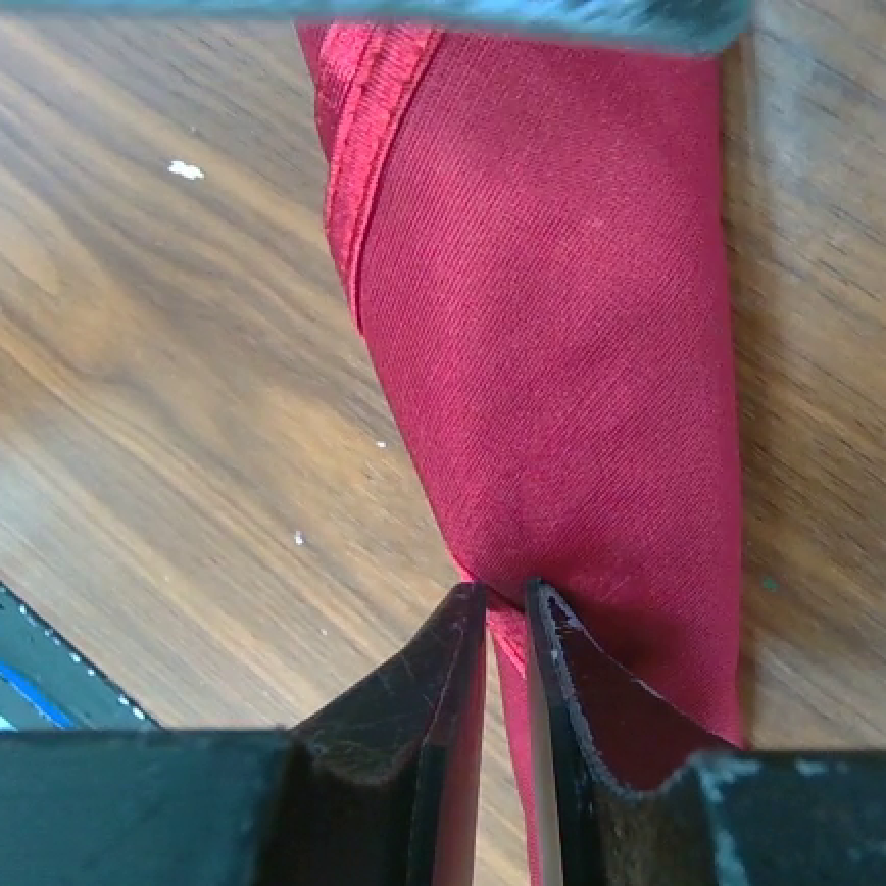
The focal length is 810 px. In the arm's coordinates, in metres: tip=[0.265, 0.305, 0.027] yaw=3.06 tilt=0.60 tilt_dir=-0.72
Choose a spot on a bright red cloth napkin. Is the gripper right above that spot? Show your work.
Bright red cloth napkin: at (523, 192)
Going straight down, the gripper lands at: (503, 599)
Gap right in the image ≈ 0.004 m
Gap up in the image ≈ 0.072 m
Image right, in the arm's axes = (cos(yaw), sin(yaw)) = (cos(3.06), sin(3.06)) = (-0.997, 0.082)
Image up, in the arm's axes = (-sin(yaw), cos(yaw)) = (-0.082, -0.997)
Move = gap right × image right + gap up × image up = 0.004 × (-0.997, 0.082) + 0.072 × (-0.082, -0.997) = (-0.010, -0.071) m
Target = tip + move = (0.265, 0.305) + (-0.010, -0.071) = (0.255, 0.234) m
Distance to move = √((-0.010)² + (-0.071)²) = 0.072 m
Lined up (within 0.02 m)? 0.072 ≥ 0.02, so no
